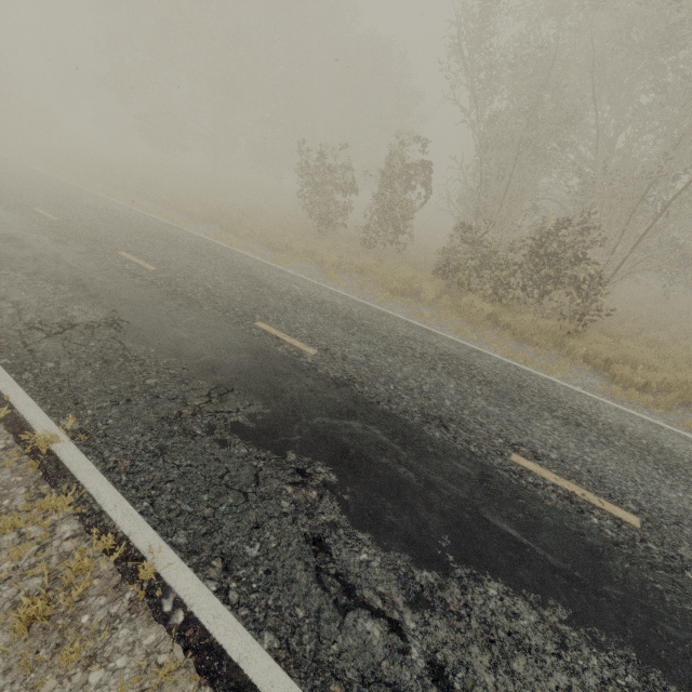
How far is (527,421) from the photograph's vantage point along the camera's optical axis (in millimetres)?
5641

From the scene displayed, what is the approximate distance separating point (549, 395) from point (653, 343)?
636 cm

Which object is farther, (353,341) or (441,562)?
(353,341)

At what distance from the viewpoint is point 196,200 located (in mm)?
16438

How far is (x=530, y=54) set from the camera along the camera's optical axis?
13797 mm

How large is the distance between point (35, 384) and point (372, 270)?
1035 centimetres

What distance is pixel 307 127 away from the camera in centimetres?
3070

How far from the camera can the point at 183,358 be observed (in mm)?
5371

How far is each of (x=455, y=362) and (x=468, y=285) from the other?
20.1 ft

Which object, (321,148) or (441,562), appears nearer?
(441,562)

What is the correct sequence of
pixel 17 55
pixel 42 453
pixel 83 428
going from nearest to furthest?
pixel 42 453
pixel 83 428
pixel 17 55

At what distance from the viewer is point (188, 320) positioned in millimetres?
6441

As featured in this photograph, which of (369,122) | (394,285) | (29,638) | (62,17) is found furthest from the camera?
(62,17)

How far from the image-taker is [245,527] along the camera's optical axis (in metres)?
3.25

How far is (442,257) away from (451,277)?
927 mm

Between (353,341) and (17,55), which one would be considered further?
(17,55)

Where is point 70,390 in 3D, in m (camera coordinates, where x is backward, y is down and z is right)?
(-4.39, 0.57, -3.49)

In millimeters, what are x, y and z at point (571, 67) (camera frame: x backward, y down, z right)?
(-13867, -11159, 9035)

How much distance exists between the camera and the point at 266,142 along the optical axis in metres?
30.5

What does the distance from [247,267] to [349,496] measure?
800 cm

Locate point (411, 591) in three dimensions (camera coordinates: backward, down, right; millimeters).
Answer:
(-2998, 2131, 567)

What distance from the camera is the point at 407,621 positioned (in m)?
2.80
